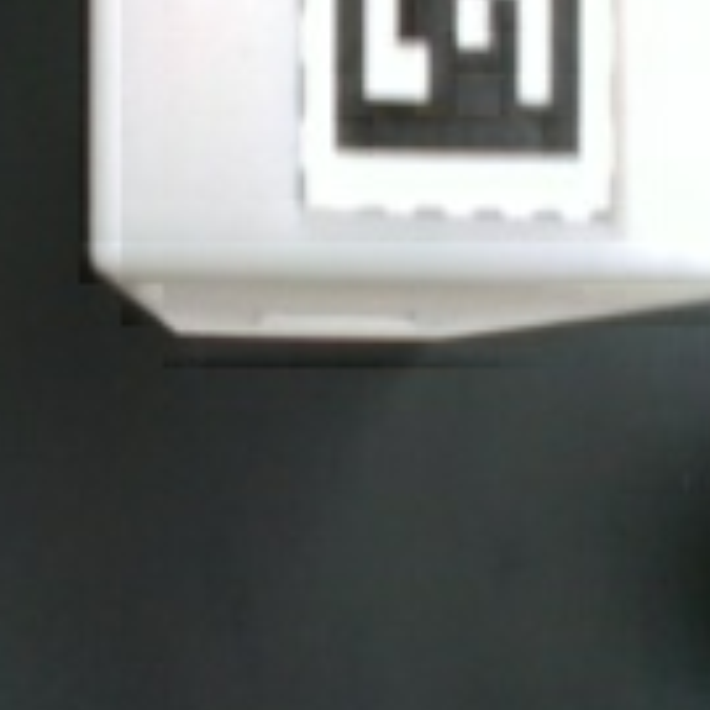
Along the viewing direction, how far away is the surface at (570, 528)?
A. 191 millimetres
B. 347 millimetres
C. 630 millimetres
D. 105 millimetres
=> A.
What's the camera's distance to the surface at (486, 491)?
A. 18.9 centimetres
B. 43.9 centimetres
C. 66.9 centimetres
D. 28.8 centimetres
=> A.
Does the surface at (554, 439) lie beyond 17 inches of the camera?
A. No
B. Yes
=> A.
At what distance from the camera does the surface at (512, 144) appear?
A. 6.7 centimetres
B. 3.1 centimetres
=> A.
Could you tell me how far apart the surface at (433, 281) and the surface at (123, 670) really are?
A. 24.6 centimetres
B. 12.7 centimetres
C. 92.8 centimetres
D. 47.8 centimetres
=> B.
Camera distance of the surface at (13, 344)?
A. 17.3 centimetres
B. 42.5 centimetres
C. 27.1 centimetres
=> A.
